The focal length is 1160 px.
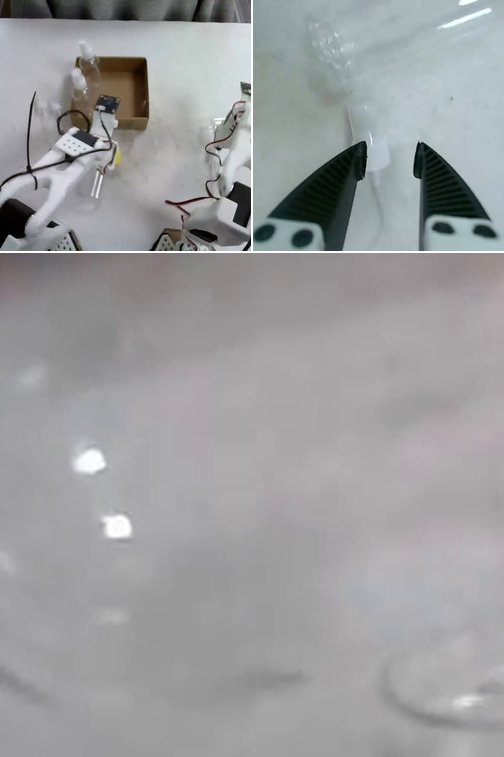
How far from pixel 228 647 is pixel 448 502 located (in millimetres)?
31

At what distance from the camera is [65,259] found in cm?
13.9

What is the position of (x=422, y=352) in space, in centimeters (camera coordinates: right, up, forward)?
(1.9, 1.7, 13.4)

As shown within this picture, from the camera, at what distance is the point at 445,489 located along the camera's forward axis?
0.444ft

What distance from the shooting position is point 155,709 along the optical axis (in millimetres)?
142

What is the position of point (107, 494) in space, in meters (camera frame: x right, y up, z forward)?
(-0.016, 0.001, 0.140)

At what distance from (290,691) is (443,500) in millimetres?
29

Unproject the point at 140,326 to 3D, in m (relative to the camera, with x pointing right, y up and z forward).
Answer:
(-0.012, 0.020, 0.138)

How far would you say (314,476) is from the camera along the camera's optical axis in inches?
5.40

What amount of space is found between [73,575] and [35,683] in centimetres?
1.4

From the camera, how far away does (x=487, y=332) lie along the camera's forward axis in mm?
133

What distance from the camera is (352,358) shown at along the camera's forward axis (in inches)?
5.33

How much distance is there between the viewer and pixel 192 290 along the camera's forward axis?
0.449ft

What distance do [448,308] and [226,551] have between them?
0.124 ft

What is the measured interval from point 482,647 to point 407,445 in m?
0.025

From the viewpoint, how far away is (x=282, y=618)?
0.139 m

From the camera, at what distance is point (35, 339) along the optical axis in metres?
0.141
